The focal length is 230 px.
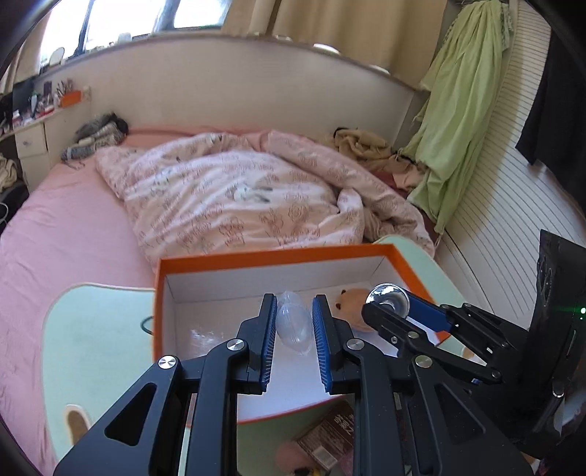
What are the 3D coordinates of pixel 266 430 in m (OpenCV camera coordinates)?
(-0.022, 0.151, 0.136)

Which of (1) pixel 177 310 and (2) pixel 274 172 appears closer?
(1) pixel 177 310

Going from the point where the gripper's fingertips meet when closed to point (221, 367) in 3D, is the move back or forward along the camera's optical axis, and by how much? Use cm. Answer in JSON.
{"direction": "back", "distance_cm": 6.7}

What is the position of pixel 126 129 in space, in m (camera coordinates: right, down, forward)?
(-0.923, -0.638, 0.874)

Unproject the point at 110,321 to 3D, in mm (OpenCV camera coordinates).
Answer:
(-183, 77, 161)

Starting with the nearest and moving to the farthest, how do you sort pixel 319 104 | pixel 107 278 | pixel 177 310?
pixel 177 310, pixel 107 278, pixel 319 104

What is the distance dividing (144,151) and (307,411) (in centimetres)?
100.6

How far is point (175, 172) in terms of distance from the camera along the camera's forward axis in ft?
1.291

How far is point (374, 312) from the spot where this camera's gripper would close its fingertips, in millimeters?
61

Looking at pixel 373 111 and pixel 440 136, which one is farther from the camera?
pixel 373 111

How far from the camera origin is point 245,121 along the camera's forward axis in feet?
3.376

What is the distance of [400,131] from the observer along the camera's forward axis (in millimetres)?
1079

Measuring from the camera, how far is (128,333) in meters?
0.161

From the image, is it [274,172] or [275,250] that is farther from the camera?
[274,172]

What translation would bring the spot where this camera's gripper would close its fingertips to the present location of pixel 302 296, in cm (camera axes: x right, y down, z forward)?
(1.1, 2.2, 11.2)

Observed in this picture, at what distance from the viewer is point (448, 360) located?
0.198ft

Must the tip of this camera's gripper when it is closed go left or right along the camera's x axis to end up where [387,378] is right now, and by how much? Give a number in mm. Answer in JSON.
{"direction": "right", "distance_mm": 30}

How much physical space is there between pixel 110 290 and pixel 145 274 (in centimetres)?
29.6

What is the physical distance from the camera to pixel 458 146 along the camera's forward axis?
52.5 centimetres

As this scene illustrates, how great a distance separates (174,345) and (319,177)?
1.365 ft

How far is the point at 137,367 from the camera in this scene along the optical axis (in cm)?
14.2

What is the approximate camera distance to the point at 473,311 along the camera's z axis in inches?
5.21

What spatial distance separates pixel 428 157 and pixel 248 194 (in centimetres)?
60.4

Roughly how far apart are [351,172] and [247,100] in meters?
0.843

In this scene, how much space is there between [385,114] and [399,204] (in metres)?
0.913

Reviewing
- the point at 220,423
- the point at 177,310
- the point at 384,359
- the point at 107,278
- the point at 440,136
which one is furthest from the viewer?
the point at 440,136

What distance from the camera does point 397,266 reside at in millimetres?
234
